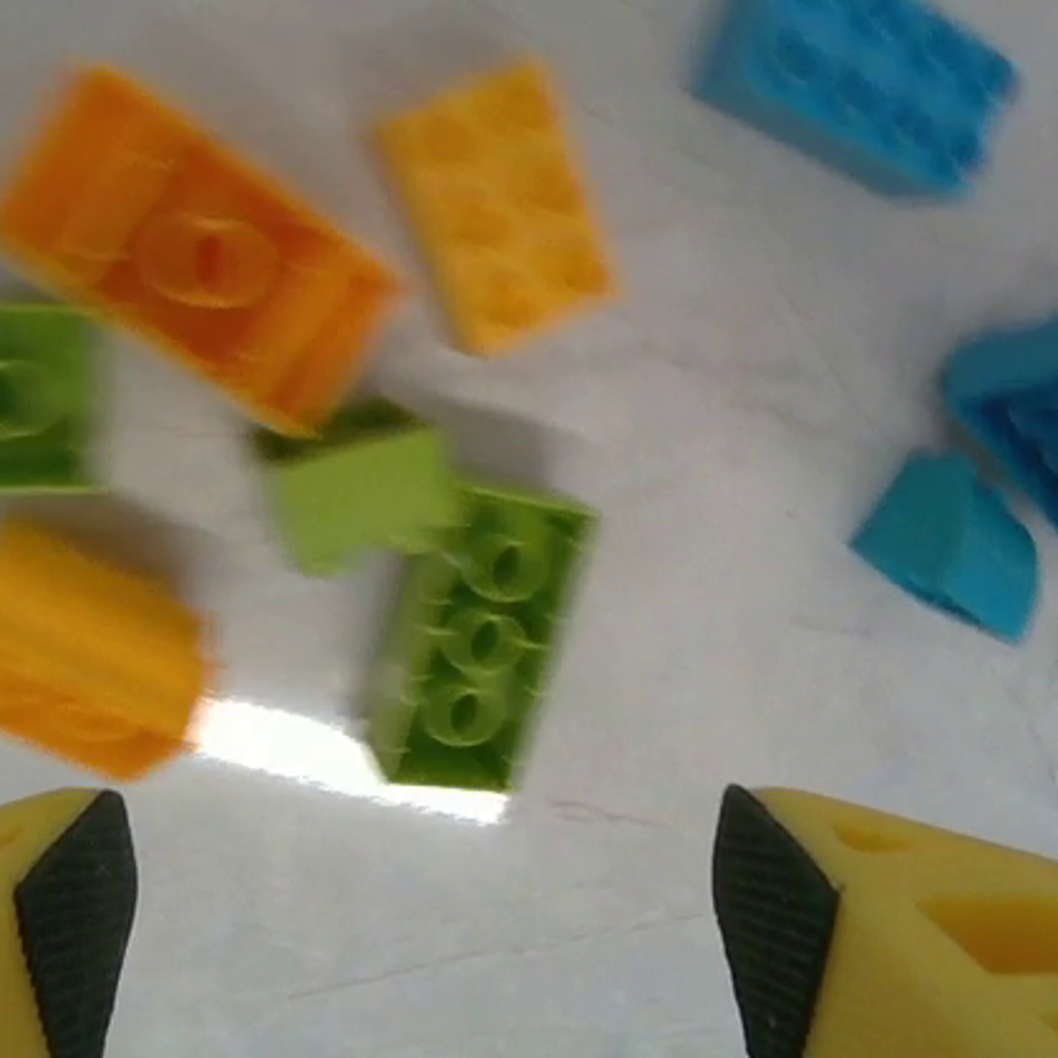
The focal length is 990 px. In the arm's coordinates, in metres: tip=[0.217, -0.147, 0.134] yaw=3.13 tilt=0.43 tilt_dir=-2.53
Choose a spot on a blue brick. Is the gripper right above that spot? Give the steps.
Blue brick: pixel (830, 59)
Spot straight below the gripper: (218, 531)
Offset right in the picture ≈ 0.121 m
Offset up in the picture ≈ 0.091 m
Picture right, in the arm's axes = (cos(yaw), sin(yaw)) = (cos(3.13), sin(3.13)) = (-1.000, 0.012)
Picture up, in the arm's axes = (-sin(yaw), cos(yaw)) = (-0.012, -1.000)
Move = offset right * picture right + offset up * picture up = 0.121 * (-1.000, 0.012) + 0.091 * (-0.012, -1.000) = (-0.122, -0.090) m
Goal = tip + move = (0.217, -0.147) + (-0.122, -0.090) = (0.095, -0.237) m
Length of the move = sqrt((-0.122)^2 + (-0.090)^2) = 0.152 m
Lined up (within 0.02 m)? 0.152 >= 0.02, so no
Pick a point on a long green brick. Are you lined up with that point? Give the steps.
Long green brick: pixel (484, 603)
Spot straight below the gripper: (218, 531)
Offset right in the picture ≈ 0.049 m
Offset up in the picture ≈ -0.015 m
Picture right, in the arm's axes = (cos(yaw), sin(yaw)) = (cos(3.13), sin(3.13)) = (-1.000, 0.012)
Picture up, in the arm's axes = (-sin(yaw), cos(yaw)) = (-0.012, -1.000)
Move = offset right * picture right + offset up * picture up = 0.049 * (-1.000, 0.012) + (-0.015) * (-0.012, -1.000) = (-0.049, 0.016) m
Goal = tip + move = (0.217, -0.147) + (-0.049, 0.016) = (0.168, -0.131) m
Length of the move = sqrt((-0.049)^2 + 0.016^2) = 0.052 m
Lined up (within 0.02 m)? 0.052 >= 0.02, so no
